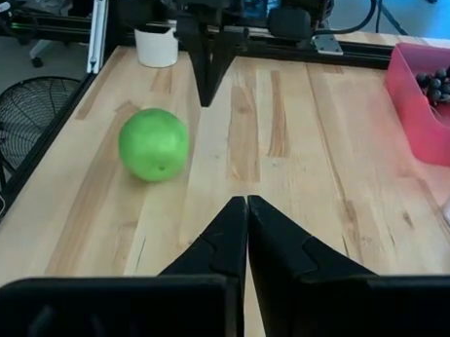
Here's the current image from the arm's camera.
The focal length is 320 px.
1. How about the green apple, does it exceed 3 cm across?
yes
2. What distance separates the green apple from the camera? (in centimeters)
roughly 33.3 cm
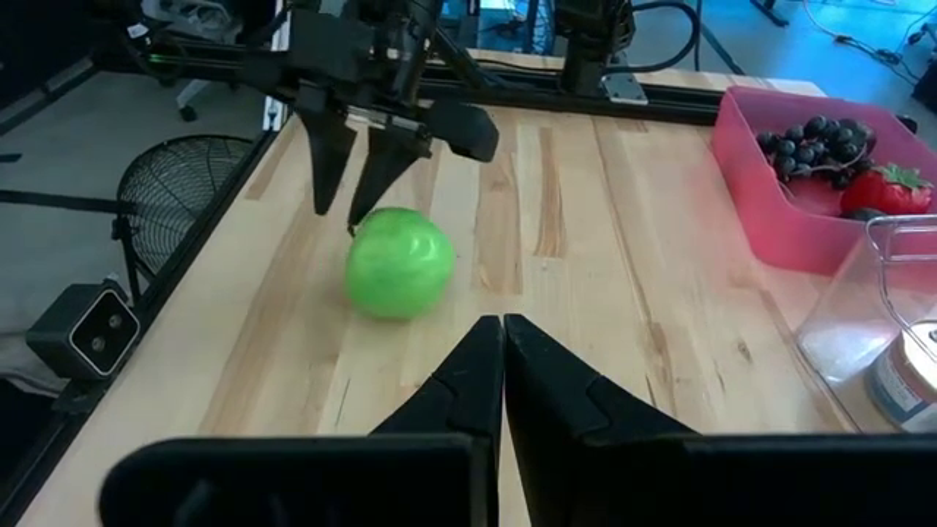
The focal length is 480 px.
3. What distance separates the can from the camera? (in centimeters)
roughly 31.6 cm
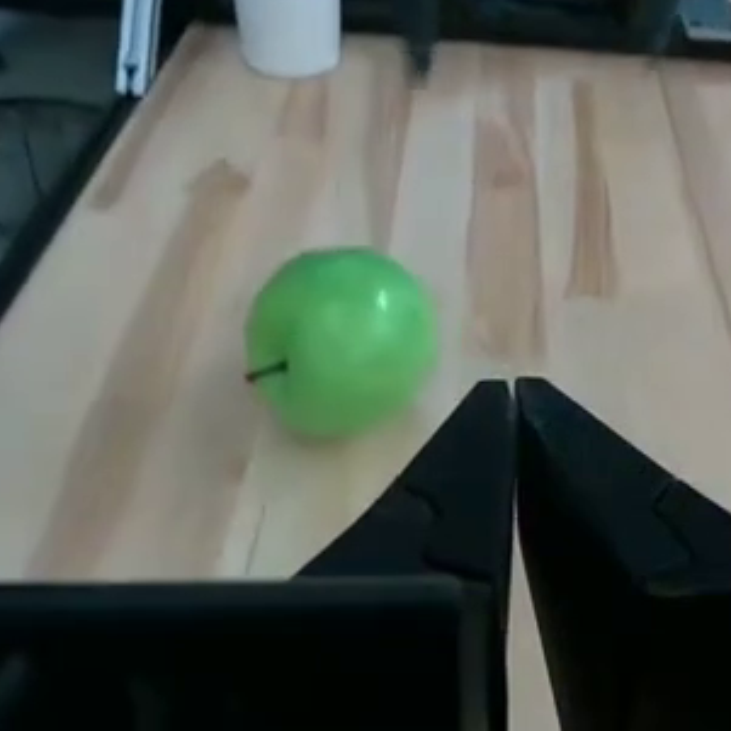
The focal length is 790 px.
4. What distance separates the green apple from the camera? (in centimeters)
roughly 31.9 cm
